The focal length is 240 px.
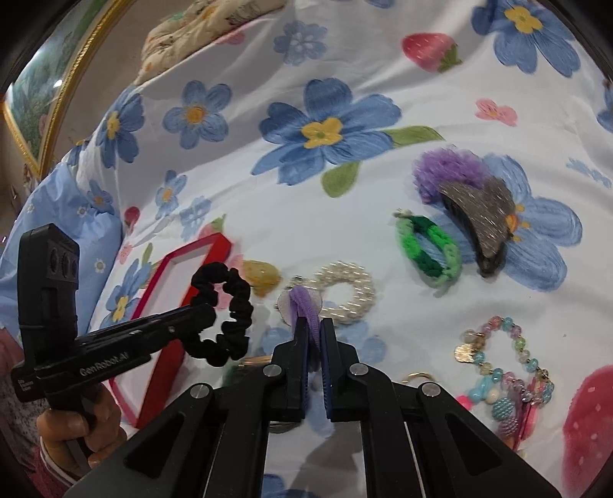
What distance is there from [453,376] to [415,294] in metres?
0.067

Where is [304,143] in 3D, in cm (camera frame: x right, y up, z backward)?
(-1.3, 21.8, -39.3)

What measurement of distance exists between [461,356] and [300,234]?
0.202 meters

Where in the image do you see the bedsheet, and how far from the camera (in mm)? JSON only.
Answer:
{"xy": [345, 76], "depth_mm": 345}

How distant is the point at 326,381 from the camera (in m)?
0.079

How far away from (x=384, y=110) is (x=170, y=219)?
52.5 cm

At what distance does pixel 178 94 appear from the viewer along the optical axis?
0.370 m

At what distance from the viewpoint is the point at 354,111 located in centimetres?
36.0

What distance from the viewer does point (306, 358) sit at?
87mm

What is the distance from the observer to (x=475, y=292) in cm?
13.8

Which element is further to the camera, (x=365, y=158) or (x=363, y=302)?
(x=365, y=158)

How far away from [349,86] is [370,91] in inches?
1.64

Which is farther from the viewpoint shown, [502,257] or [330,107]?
[330,107]

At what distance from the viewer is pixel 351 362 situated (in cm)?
8.5

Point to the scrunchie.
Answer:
(226,314)

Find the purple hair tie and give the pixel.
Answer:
(306, 310)

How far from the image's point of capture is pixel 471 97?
0.847ft

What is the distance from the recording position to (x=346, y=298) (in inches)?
7.39

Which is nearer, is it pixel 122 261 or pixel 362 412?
pixel 362 412

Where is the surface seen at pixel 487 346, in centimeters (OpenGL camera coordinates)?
(11.3, -5.3, -11.4)
